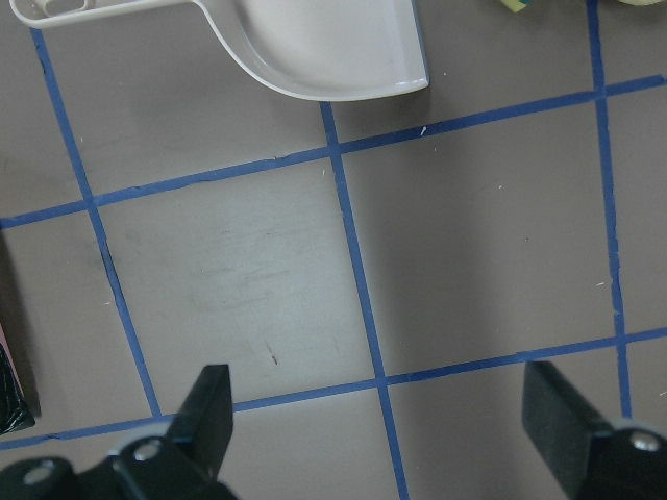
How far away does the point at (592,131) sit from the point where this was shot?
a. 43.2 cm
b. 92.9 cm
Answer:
a
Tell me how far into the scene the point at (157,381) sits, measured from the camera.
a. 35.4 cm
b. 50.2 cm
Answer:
b
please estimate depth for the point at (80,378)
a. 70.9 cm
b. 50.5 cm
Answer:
b
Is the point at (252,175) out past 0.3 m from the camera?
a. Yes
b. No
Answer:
a
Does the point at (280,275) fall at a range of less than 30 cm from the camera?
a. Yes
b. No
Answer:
b
